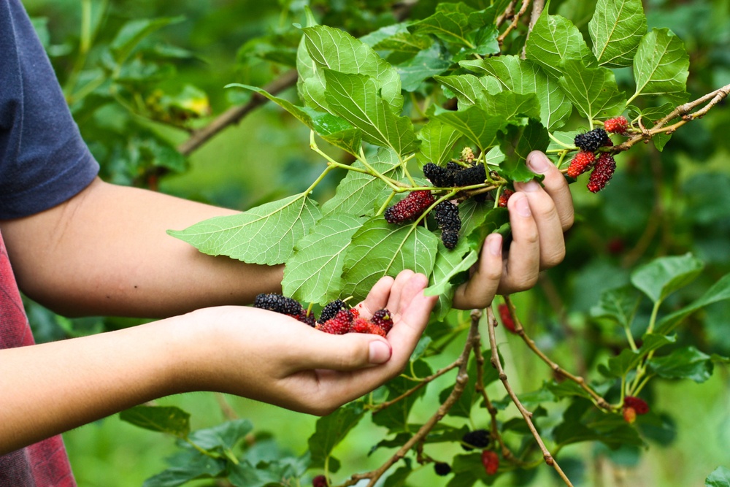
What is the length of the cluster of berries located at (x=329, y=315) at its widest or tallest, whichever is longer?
68mm.
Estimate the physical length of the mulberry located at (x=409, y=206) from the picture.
26mm.
